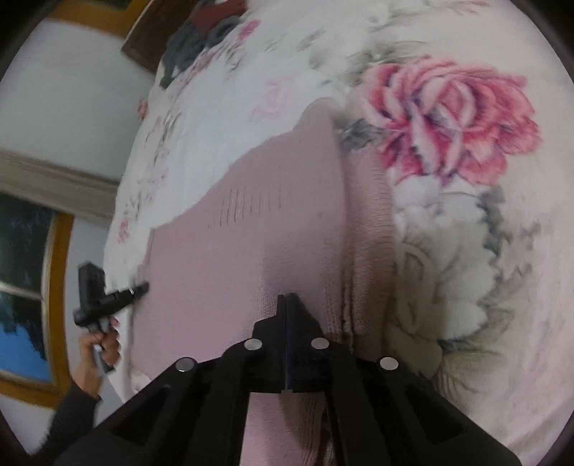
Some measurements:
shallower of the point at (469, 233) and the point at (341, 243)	the point at (469, 233)
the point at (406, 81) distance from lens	100 mm
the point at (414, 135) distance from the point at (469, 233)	62 mm
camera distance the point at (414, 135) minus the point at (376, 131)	-21 mm
